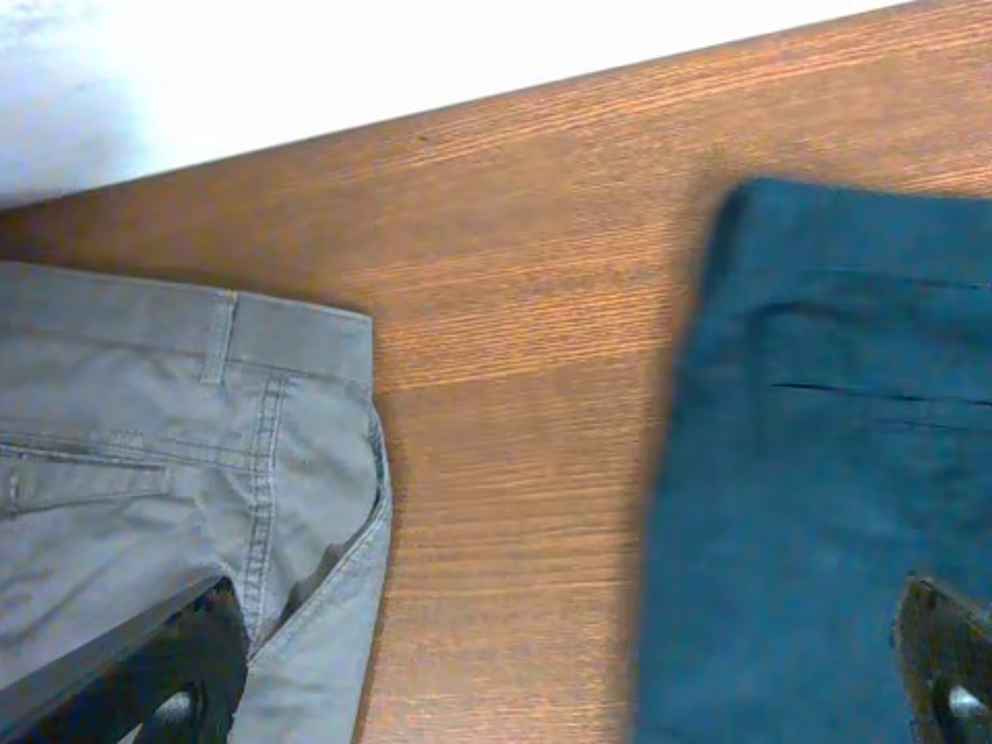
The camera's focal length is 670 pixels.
With the gripper as reference, the grey garment at <147, 441> sits to the left.
Only counting the approach direction, the grey garment at <147, 441> is forward of the fingertip plane by 21.7 centimeters.
With the gripper as reference, the navy cloth at <951, 416> sits to the right.
